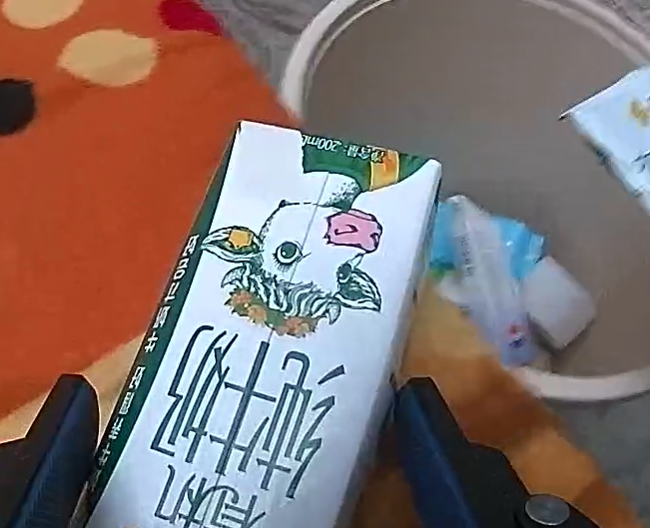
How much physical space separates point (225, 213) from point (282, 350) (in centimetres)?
3.2

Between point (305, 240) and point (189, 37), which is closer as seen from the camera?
point (305, 240)

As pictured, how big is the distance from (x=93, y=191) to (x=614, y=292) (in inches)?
14.81

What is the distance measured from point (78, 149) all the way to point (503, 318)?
0.327 metres

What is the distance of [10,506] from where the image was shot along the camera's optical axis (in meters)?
0.075

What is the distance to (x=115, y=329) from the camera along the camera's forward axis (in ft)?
0.500

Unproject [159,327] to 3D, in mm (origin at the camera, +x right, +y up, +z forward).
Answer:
(-32, -13, 116)

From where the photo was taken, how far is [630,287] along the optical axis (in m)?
0.398

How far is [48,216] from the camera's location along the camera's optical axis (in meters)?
0.167

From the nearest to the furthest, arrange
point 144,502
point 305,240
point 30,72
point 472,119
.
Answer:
point 144,502 → point 305,240 → point 30,72 → point 472,119

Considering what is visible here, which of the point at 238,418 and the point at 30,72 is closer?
the point at 238,418

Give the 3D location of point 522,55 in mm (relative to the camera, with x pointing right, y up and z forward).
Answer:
(136, 138, 384)

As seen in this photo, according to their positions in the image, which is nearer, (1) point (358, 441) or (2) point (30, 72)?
(1) point (358, 441)

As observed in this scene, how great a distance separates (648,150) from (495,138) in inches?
9.84

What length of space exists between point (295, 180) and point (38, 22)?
5.88 inches

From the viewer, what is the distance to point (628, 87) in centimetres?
22.4

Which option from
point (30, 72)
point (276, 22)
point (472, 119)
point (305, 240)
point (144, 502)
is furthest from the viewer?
point (276, 22)

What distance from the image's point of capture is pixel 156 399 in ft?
0.360

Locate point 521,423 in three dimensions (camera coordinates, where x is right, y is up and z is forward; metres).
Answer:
(0.053, -0.042, 0.153)

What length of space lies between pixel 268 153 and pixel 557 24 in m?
0.308

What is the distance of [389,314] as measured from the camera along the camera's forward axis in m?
0.116

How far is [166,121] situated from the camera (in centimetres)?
18.6

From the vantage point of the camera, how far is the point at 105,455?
0.347 feet
